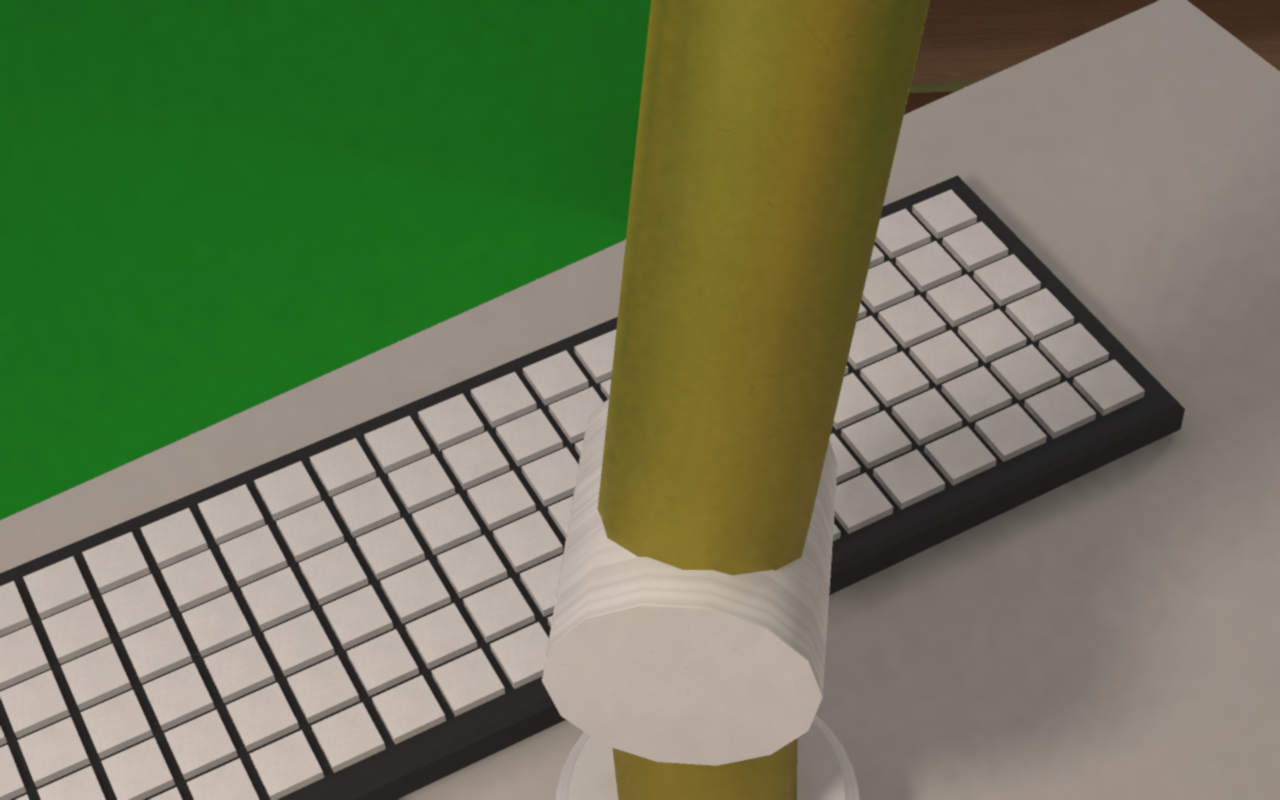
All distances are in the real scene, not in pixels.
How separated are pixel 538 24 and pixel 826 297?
5.658 feet

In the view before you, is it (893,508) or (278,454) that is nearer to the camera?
(893,508)

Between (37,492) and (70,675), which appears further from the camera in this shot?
(37,492)

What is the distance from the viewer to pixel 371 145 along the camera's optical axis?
197.3cm

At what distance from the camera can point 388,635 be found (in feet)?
2.068

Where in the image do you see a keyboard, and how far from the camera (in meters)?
[453, 529], 0.656 meters

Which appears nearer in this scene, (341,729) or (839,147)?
(839,147)

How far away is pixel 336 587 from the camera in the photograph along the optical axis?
643 millimetres

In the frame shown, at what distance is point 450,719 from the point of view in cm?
61.3

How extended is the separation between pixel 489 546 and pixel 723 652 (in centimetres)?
20.2

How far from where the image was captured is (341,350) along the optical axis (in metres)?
1.798

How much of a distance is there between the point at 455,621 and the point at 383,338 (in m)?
1.189

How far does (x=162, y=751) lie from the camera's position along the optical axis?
24.04 inches

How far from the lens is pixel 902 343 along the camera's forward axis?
2.302ft

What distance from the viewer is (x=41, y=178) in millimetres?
1965

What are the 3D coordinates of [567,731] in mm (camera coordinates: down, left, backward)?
(97, 21, -625)

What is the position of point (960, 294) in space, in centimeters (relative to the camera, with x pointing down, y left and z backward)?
(-3.5, -10.8, -71.3)

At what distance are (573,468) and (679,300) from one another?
27.6 centimetres
